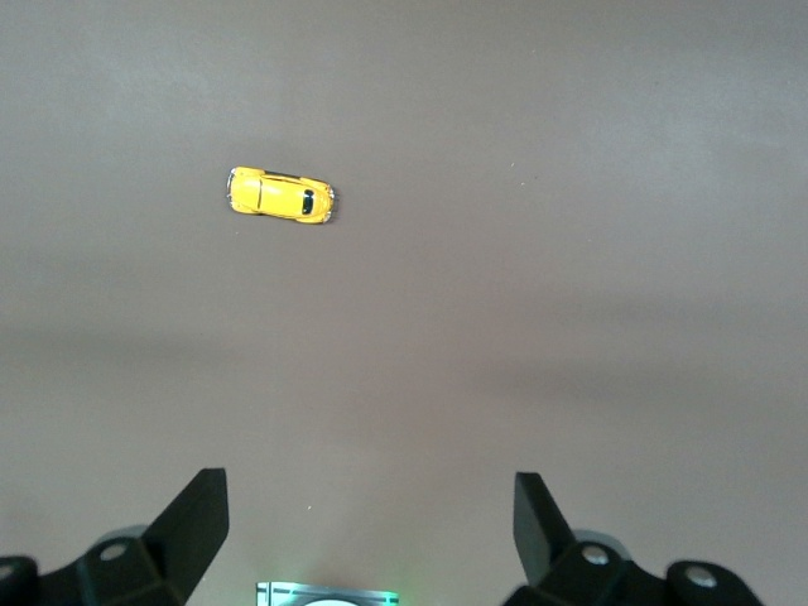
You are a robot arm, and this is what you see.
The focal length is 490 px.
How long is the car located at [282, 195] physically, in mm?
Along its longest axis, the car located at [282, 195] measures 110 millimeters.

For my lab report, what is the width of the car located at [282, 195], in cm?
The car located at [282, 195] measures 4.1 centimeters across.

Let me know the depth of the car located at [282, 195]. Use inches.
From where the picture was taken, the car located at [282, 195] is about 19.6 inches away.

